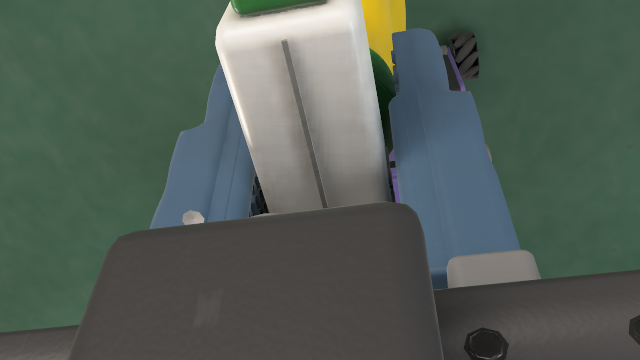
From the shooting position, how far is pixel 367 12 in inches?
7.28

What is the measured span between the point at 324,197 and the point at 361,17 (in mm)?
33

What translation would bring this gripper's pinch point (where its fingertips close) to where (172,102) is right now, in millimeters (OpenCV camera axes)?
(-350, -159, 1251)

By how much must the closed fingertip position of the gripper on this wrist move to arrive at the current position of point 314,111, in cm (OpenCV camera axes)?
(-0.4, 1.2, -5.5)

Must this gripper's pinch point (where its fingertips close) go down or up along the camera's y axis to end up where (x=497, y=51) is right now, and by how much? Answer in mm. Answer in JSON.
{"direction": "up", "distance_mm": 257}

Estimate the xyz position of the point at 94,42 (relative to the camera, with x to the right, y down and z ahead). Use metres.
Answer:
(-0.504, -0.307, 1.337)

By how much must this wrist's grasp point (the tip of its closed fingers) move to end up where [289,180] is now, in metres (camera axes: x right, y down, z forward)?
(-0.009, 0.024, -0.046)

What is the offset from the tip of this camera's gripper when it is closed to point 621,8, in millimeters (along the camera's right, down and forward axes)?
(626, -334, 1093)

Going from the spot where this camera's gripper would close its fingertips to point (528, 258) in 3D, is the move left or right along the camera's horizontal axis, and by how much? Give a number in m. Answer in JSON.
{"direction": "right", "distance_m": 0.027}

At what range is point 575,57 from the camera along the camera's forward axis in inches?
51.53

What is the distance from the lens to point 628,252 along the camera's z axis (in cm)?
158.4

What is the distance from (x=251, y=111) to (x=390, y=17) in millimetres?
124

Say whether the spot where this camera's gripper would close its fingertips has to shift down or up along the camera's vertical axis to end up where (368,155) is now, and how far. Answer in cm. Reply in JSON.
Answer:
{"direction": "down", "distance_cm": 1.9}

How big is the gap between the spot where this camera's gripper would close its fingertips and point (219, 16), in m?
1.205

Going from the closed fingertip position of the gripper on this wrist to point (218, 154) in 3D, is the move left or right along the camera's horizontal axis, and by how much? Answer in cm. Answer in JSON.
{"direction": "left", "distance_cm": 2.3}

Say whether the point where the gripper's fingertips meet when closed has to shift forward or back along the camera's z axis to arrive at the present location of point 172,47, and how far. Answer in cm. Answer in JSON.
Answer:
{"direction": "forward", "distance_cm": 117.9}

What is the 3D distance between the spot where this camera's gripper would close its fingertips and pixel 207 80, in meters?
1.262

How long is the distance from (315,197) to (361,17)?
3.4 centimetres

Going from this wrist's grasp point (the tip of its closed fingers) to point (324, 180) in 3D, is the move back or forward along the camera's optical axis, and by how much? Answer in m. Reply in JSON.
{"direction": "back", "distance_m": 0.047}

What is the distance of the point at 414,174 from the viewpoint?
0.106 m
